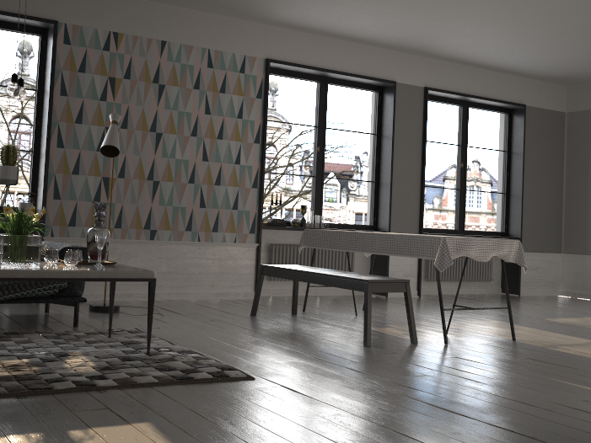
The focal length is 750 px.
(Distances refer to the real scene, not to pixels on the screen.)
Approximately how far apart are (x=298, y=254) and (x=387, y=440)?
18.6 ft

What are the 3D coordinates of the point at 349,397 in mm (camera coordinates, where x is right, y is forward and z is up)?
(260, 3658, -847)

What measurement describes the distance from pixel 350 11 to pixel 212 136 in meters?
1.92

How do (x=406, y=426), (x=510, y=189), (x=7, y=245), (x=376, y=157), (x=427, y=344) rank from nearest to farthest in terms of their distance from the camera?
(x=406, y=426) → (x=7, y=245) → (x=427, y=344) → (x=376, y=157) → (x=510, y=189)

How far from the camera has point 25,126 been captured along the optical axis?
3641cm

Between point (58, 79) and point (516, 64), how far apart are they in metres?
5.71

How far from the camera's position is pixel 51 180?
22.7ft

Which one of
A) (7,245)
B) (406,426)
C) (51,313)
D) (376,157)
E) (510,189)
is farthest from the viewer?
(510,189)

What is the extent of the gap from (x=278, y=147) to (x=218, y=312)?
37.9 m

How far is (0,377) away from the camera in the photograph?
3.55m

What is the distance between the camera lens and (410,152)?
9.23m

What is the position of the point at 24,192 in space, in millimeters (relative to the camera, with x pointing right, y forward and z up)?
(-13363, 36478, 1436)

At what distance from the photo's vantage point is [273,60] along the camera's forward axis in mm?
8125

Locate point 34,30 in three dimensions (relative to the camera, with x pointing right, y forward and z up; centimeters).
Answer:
(-249, 697, 182)

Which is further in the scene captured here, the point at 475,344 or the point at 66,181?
the point at 66,181

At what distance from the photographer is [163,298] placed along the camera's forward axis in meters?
7.51

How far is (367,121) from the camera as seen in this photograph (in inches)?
1878

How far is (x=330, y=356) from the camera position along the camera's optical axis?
15.6 ft

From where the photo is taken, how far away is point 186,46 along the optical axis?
7599 mm

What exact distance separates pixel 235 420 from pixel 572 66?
25.9ft

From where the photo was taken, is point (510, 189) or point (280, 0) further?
point (510, 189)

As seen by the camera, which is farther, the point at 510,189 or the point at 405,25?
the point at 510,189

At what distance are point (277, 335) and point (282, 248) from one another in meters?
3.03
